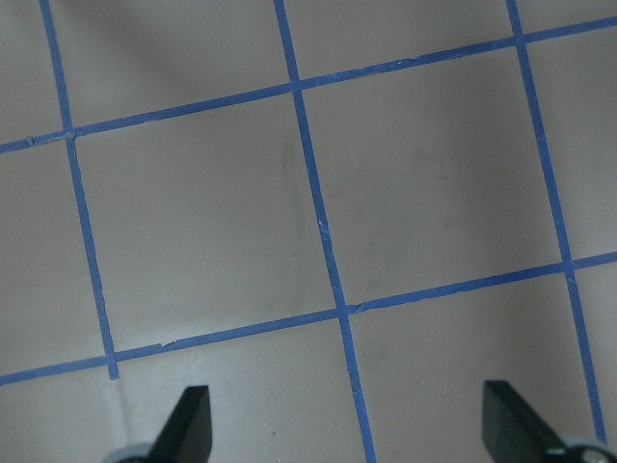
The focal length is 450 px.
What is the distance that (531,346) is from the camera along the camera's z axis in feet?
1.516

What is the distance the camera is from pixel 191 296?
46.7cm

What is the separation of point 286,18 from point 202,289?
296mm

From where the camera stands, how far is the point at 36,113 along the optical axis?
0.470 metres

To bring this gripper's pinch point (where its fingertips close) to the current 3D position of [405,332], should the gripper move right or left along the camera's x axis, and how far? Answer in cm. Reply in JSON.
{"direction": "right", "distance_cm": 8.6}

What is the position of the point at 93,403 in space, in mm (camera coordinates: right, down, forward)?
(-226, 180, 468)

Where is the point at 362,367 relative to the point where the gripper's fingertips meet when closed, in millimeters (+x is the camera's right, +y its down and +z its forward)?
(41, 83, 304)

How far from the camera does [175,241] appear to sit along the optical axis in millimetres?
467

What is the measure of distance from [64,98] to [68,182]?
8.9cm

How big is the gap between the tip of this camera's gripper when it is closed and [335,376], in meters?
0.319

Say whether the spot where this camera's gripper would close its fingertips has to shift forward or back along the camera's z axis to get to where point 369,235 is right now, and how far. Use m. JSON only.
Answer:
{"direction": "forward", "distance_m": 0.305}

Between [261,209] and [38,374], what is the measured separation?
0.292 metres

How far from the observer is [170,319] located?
18.39 inches

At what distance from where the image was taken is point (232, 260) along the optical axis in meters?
0.467

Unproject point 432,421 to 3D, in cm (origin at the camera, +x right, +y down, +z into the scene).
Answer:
(12.6, 19.6, 46.3)

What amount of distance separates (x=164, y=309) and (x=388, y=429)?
263 millimetres

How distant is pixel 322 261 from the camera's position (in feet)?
1.527

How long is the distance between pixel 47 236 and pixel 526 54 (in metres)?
0.534

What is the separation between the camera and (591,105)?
18.20 inches

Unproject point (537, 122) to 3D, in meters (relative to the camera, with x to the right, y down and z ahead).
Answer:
(0.235, -0.113, 0.463)

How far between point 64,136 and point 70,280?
15.1cm

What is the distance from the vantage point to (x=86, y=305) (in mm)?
468
